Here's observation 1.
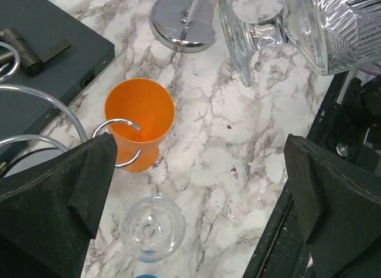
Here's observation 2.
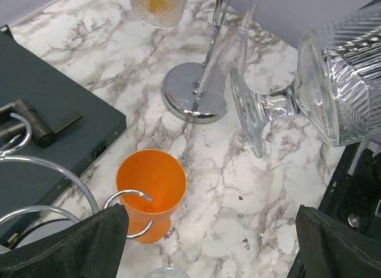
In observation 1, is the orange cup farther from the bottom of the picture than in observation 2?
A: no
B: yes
B

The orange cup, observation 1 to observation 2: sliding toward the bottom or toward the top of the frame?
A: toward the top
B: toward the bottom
B

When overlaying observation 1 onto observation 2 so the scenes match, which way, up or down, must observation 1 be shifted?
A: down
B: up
A

